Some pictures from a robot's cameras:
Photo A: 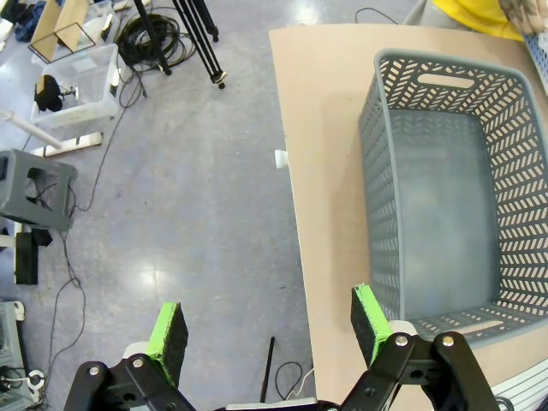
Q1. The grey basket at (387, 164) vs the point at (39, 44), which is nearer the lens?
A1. The grey basket at (387, 164) is in front.

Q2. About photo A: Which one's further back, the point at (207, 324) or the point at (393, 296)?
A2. The point at (207, 324).

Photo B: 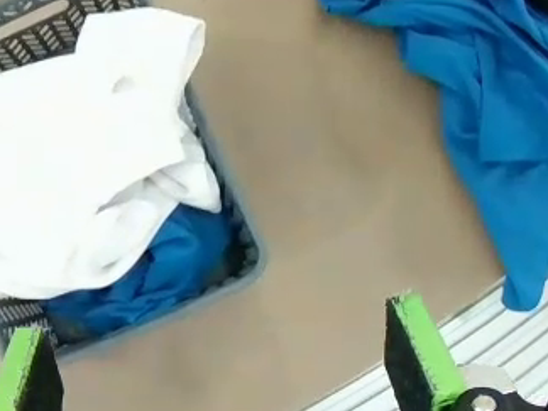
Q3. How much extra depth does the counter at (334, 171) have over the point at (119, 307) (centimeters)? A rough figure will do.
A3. My estimate is 11 cm.

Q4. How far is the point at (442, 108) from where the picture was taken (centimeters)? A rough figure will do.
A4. Its depth is about 59 cm.

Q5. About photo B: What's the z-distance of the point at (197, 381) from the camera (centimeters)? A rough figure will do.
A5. About 56 cm from the camera.

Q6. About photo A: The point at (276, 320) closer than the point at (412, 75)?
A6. No.

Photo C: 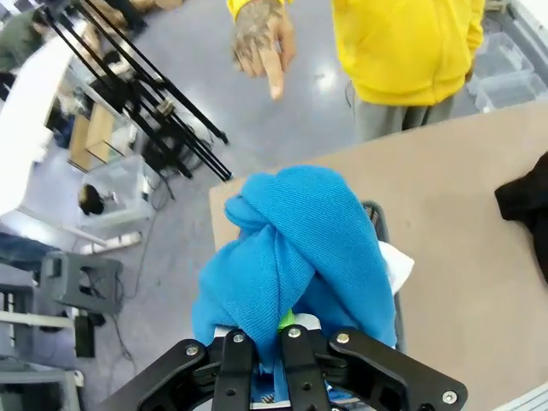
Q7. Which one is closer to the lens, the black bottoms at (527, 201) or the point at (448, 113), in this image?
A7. The closer one is the black bottoms at (527, 201).

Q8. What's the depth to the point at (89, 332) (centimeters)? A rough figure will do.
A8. Maybe 156 cm.

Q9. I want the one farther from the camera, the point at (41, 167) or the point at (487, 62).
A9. That would be the point at (41, 167).

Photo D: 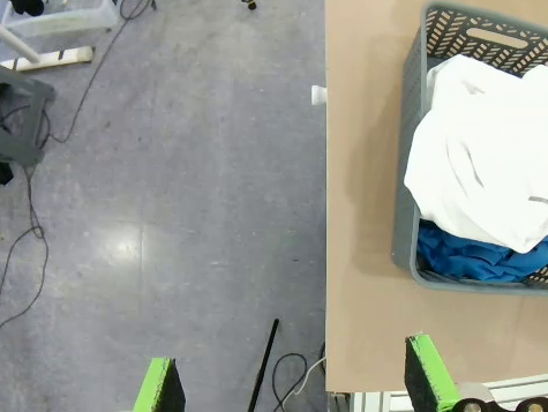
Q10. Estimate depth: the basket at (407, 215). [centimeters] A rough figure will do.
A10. 40 cm from the camera.

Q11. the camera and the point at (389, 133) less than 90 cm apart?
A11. Yes.

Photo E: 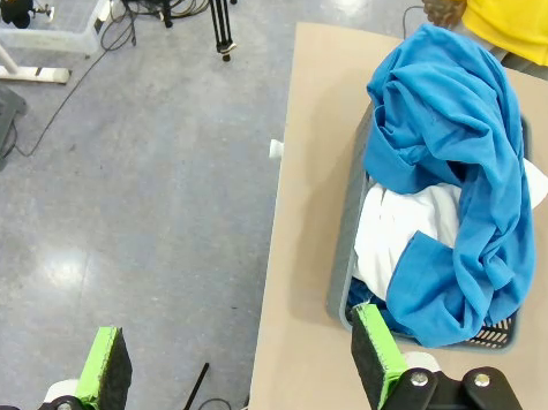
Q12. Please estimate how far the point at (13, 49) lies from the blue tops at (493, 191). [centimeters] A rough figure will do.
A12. 193 cm or so.

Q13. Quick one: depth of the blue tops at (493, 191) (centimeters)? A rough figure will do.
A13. Depth: 34 cm.

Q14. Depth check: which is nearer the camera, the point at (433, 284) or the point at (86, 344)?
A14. That's the point at (433, 284).

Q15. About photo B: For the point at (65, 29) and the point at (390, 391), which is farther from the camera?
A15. The point at (390, 391) is farther.

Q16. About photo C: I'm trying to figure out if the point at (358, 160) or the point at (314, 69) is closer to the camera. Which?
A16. It's the point at (358, 160).

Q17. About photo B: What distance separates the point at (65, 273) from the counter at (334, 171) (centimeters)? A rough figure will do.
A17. About 29 cm, straight-line.

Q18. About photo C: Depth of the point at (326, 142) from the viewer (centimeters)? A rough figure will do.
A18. Roughly 161 cm.

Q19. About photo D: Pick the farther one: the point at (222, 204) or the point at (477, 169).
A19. That's the point at (222, 204).

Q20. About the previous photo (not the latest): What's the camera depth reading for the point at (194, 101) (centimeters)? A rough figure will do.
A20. Estimated at 143 cm.

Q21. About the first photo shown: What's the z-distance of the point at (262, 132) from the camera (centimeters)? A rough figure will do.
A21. Roughly 132 cm from the viewpoint.

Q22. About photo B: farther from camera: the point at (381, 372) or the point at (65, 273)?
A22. Farther: the point at (381, 372)

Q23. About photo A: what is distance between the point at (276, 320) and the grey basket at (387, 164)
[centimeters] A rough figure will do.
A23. approx 105 cm

